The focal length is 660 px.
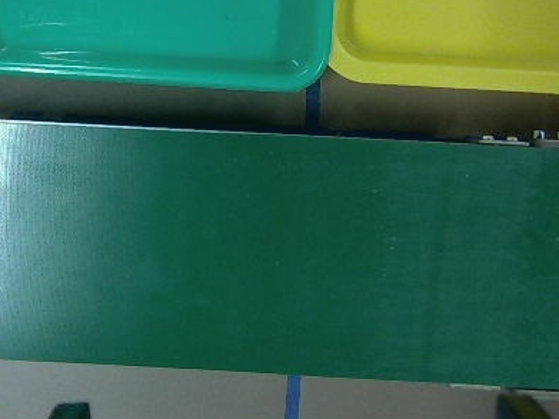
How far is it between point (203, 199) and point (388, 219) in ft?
0.374

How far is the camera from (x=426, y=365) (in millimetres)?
427

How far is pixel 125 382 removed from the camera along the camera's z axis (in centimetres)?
48.9

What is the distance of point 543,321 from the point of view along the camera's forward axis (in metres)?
0.427

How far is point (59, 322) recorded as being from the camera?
16.37 inches

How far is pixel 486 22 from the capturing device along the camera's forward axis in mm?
463

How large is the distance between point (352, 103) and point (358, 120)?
13mm

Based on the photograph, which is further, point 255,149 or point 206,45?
point 206,45

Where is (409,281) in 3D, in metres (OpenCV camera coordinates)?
(0.080, 0.044, 0.420)

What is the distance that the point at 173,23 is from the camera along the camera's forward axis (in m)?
0.450

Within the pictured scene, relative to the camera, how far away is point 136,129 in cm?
39.9

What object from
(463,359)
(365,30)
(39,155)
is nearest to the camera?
(39,155)

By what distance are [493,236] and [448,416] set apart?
0.525ft

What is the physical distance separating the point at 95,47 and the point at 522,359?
34.7 cm

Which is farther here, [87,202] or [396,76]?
[396,76]

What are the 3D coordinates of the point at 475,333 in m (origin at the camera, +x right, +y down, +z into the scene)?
(0.121, 0.077, 0.426)

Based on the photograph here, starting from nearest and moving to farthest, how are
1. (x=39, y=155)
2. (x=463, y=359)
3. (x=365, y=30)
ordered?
(x=39, y=155), (x=463, y=359), (x=365, y=30)

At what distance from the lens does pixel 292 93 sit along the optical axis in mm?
465

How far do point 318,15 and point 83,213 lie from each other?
0.645ft

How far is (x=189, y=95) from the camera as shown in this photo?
1.517ft

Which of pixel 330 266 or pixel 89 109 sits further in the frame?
pixel 89 109

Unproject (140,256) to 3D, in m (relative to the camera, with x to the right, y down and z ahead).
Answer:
(-0.086, 0.029, 0.412)

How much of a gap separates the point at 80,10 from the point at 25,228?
0.156 meters
